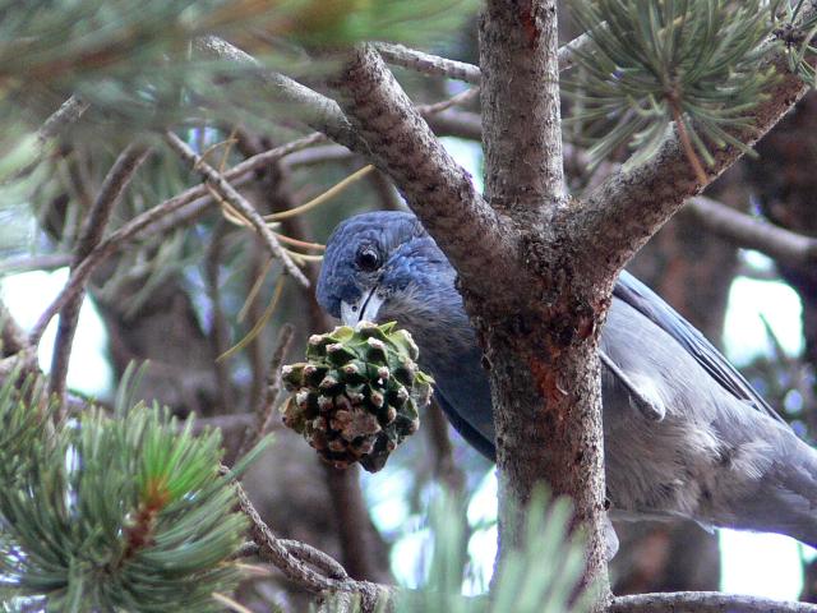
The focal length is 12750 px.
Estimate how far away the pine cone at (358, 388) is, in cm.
366.8
